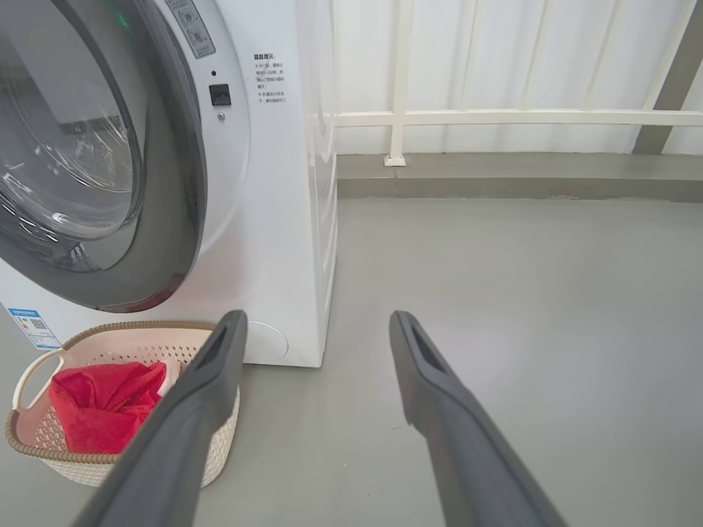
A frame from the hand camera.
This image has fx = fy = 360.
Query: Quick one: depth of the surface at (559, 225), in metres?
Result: about 1.057 metres
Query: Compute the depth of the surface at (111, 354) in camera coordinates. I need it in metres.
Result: about 0.547 metres
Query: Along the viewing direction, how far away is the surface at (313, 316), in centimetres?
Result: about 53.9 centimetres
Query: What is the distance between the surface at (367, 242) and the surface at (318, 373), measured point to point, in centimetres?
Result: about 44.0 centimetres
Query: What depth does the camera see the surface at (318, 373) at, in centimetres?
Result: about 62.1 centimetres
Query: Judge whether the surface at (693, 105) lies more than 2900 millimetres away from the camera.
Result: no
